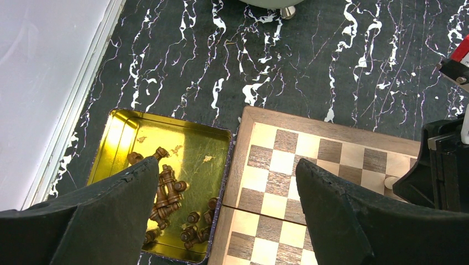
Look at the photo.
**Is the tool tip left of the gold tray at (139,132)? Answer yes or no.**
no

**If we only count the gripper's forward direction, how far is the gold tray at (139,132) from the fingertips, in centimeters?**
roughly 16 centimeters

